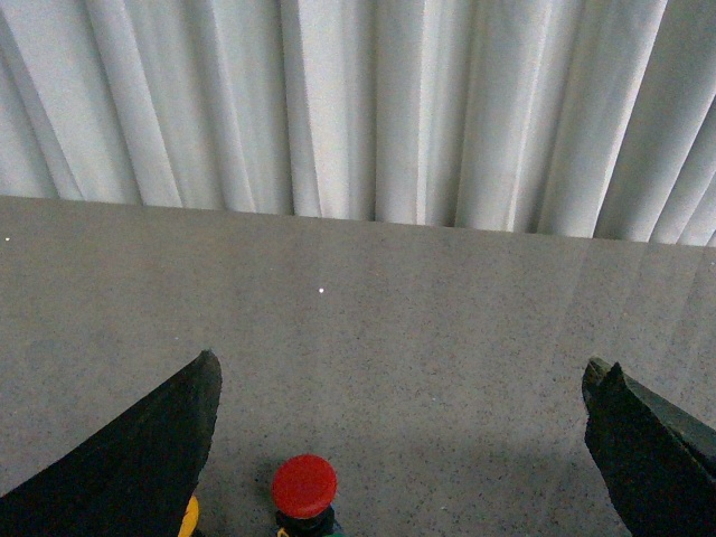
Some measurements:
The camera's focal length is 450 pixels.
[INFO] camera-to-spot at pixel x=41, y=264 distance (centimetres): 62
[INFO] camera-to-red push button @ x=303, y=487 distance (centimetres): 25
[INFO] camera-to-spot at pixel x=543, y=30 distance (centimetres): 54
